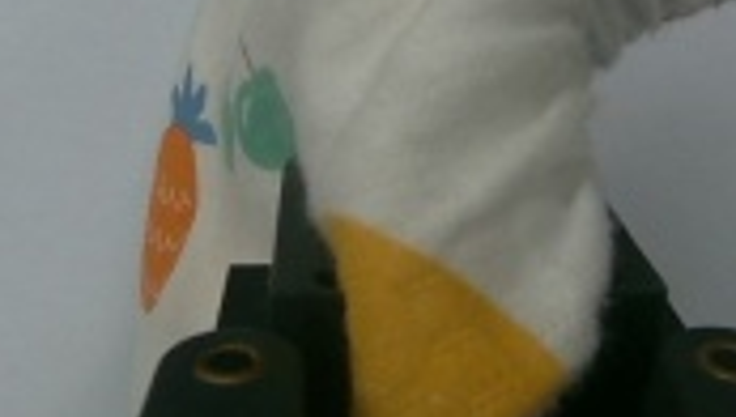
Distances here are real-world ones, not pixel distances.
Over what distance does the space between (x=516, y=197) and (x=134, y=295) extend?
177 mm

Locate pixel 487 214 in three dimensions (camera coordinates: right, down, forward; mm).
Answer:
(9, 0, 73)

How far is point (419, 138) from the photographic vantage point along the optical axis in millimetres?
73

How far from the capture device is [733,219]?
19.7 centimetres

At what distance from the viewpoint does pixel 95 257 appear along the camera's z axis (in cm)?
24.3

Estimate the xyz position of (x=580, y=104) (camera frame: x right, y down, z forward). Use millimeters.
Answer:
(18, -9, 77)

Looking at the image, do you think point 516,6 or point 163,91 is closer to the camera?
point 516,6

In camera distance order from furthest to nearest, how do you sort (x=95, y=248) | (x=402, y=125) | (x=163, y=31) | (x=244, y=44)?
(x=163, y=31) > (x=95, y=248) > (x=244, y=44) > (x=402, y=125)

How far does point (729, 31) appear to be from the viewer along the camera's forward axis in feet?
0.710

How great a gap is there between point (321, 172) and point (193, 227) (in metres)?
0.071

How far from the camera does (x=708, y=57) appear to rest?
21.5cm

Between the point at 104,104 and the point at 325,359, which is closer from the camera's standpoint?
the point at 325,359

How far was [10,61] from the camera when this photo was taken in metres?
0.287

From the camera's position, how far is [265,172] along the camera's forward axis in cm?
11.2

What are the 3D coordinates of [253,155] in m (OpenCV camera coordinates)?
(-0.014, -0.007, 0.116)

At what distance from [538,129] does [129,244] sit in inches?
7.26

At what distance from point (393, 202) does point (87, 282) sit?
0.604 feet

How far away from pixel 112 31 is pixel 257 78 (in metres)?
0.185

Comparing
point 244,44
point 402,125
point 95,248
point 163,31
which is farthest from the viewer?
point 163,31

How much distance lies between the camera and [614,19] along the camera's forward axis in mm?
81

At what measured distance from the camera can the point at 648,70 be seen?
219mm

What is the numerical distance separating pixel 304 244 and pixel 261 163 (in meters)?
0.030

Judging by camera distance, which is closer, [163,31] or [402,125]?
[402,125]
